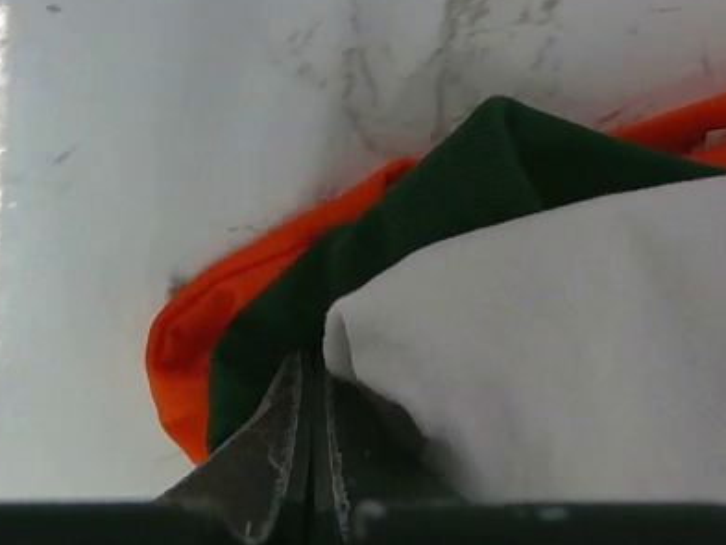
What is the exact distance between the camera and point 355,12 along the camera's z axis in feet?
0.446

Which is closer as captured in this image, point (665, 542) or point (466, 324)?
point (665, 542)

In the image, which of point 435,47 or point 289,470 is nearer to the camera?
point 289,470

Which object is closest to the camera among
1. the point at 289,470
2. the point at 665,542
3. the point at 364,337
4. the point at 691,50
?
the point at 665,542

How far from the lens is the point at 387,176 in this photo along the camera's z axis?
146 mm

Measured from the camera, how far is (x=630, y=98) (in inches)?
5.93

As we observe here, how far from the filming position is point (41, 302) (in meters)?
0.147

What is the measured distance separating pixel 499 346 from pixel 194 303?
63 mm

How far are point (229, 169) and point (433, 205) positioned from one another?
0.041 meters

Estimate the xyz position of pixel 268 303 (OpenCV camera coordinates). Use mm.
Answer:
(-19, 6, 144)

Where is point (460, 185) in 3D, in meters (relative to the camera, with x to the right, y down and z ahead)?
(0.018, -0.016, 0.134)

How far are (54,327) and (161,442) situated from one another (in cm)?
3.6

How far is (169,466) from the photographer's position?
0.166 metres

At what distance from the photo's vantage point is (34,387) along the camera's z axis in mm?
154

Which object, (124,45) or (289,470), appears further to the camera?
(124,45)

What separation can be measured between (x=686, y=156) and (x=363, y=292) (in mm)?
77

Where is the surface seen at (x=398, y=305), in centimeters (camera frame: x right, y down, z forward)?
(0.6, 0.6, 12.6)

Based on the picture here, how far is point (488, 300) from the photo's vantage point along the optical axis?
0.425 feet

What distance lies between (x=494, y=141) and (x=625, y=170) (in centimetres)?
2.7

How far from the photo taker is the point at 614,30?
0.475 feet

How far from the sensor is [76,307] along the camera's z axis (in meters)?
0.149

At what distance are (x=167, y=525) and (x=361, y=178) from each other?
0.119 metres

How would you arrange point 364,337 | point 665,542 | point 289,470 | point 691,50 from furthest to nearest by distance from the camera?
1. point 691,50
2. point 364,337
3. point 289,470
4. point 665,542
